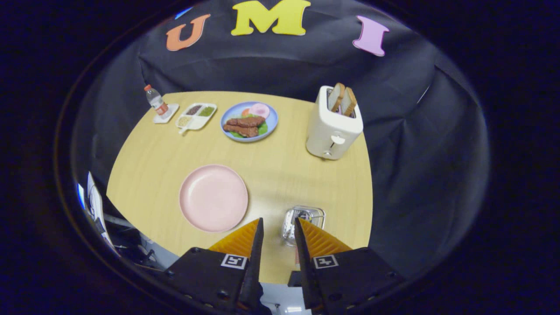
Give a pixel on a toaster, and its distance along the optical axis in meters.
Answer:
[333, 127], 0.309 meters

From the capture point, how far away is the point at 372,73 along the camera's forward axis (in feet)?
1.418

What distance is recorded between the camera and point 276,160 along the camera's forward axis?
1.403 ft

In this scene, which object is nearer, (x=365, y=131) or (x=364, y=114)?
(x=364, y=114)

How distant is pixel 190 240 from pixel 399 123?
1.121 metres

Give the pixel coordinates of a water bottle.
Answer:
[156,101]

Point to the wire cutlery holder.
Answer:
[290,225]

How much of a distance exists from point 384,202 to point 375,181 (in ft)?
0.615

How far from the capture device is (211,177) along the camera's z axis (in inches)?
14.39

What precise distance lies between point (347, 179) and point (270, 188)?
0.249m

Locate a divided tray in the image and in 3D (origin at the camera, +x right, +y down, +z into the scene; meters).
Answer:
[197,115], at (-0.351, -0.211, 0.462)

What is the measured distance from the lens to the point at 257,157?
425 mm

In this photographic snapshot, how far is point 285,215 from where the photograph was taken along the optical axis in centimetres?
34.7

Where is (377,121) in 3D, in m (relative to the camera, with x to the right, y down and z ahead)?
(0.556, -0.268, 0.667)

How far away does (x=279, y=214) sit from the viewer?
34.6 cm

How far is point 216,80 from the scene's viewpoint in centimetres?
57.1

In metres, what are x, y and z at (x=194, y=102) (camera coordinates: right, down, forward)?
(-0.438, -0.330, 0.527)

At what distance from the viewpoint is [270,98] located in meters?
0.580

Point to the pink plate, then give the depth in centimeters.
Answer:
[214,197], 34.0 centimeters

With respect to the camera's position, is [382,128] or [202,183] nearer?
[202,183]

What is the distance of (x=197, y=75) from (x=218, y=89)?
0.172 m

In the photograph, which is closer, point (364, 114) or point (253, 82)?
point (253, 82)
